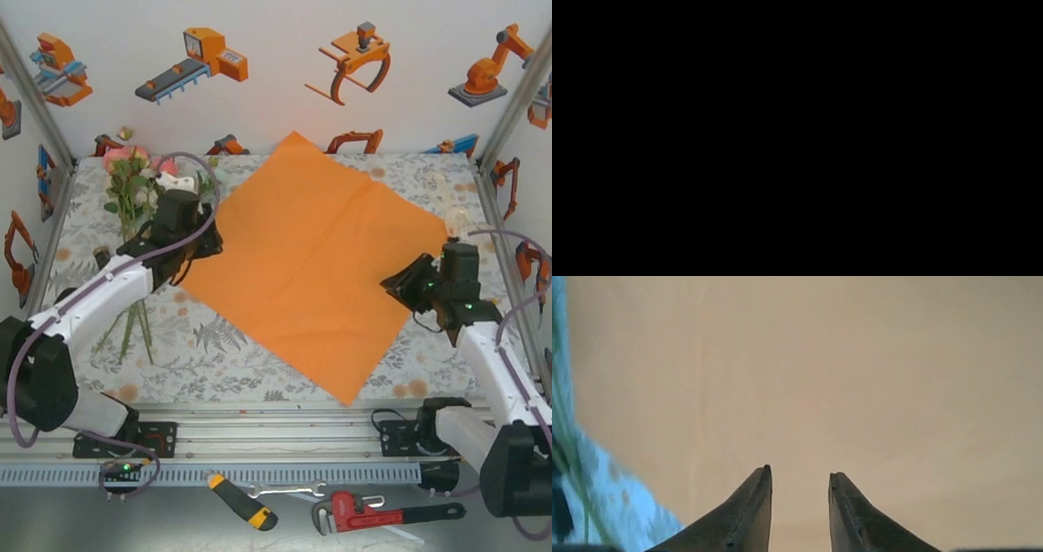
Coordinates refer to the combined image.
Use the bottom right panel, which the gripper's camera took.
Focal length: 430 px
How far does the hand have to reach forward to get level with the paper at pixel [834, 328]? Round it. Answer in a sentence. Projected onto the approach axis, the distance from the fingertips to the paper at pixel [834, 328] comes to 0.13 metres.
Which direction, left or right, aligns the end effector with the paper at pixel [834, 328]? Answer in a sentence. Compared with the jaws, the paper at pixel [834, 328] is off to the right.
